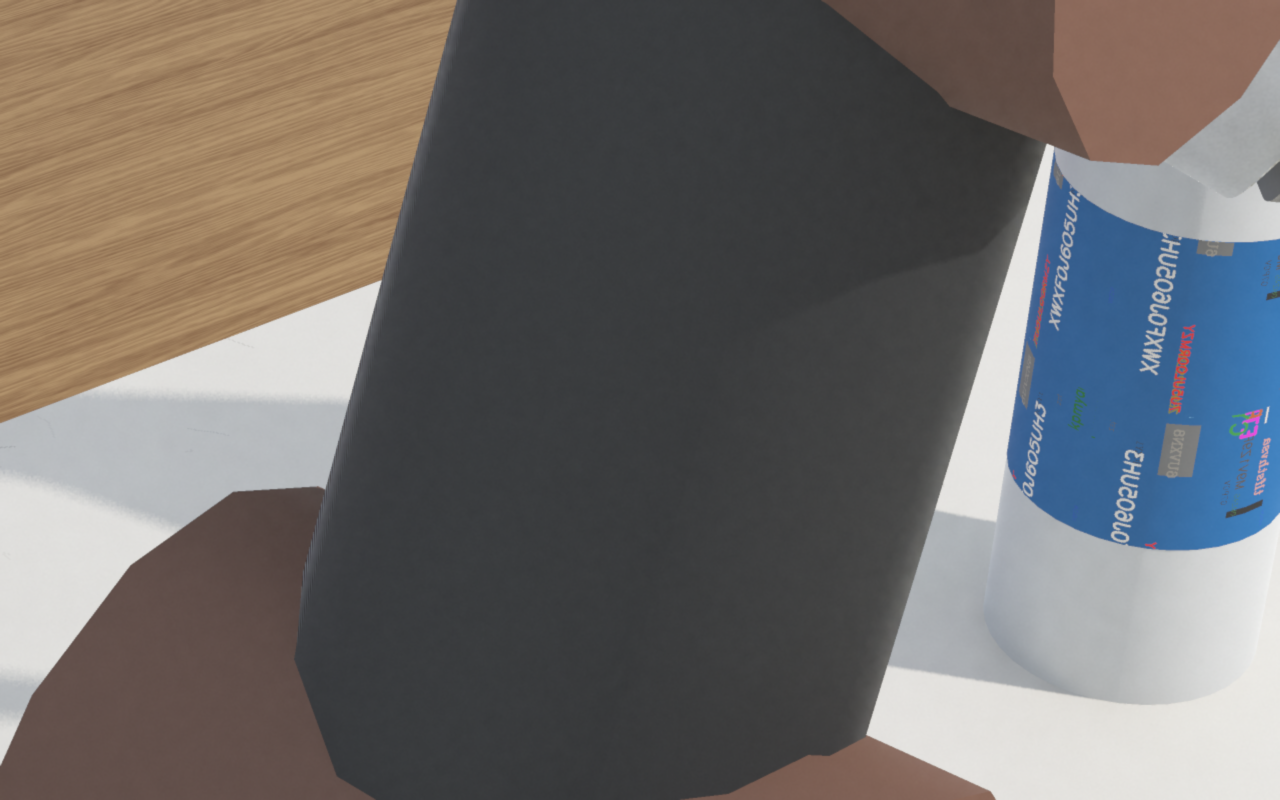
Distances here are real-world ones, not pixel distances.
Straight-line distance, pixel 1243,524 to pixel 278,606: 429 mm.
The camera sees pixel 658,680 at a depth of 586 mm.
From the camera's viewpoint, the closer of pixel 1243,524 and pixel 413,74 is pixel 1243,524.
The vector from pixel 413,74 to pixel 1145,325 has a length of 1821 mm.
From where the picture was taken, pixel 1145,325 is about 981 mm away.
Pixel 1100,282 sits 982 mm from the camera.
